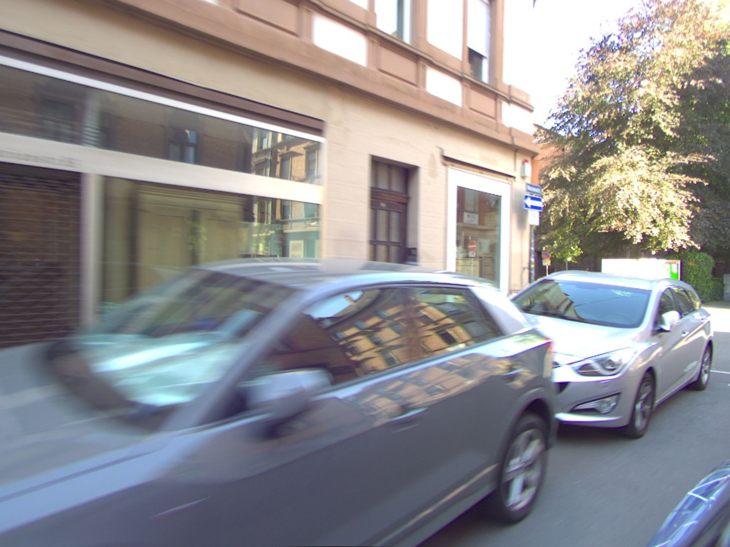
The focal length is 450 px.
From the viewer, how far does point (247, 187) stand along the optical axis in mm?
5592

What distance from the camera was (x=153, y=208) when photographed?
17.0 ft

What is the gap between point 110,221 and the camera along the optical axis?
4.76 meters

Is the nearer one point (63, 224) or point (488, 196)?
point (63, 224)

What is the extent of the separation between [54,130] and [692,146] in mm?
26370

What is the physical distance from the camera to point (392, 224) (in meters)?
8.42

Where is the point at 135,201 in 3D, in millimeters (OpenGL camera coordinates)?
(-2712, 820, -5182)

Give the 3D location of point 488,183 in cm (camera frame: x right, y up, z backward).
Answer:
(249, 176, -931)

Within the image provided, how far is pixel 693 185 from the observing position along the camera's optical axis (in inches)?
897

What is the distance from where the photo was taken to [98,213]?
448 centimetres

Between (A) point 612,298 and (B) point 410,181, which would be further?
(B) point 410,181

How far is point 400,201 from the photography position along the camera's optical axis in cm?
793

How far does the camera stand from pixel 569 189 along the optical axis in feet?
80.6

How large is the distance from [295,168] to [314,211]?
2.72 feet

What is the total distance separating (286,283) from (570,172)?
1138 inches

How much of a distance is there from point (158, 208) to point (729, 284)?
29.4 m

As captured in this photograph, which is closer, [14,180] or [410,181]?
[14,180]

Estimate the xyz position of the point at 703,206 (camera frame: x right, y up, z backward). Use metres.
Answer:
(15.04, 2.90, -21.06)

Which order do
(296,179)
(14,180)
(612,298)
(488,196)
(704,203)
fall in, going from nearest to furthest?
(14,180) < (296,179) < (612,298) < (488,196) < (704,203)

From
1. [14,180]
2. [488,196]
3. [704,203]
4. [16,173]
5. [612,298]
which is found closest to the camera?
[14,180]

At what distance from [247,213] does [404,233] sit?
2872 millimetres

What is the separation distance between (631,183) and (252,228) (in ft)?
67.2

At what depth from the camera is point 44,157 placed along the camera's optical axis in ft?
13.5
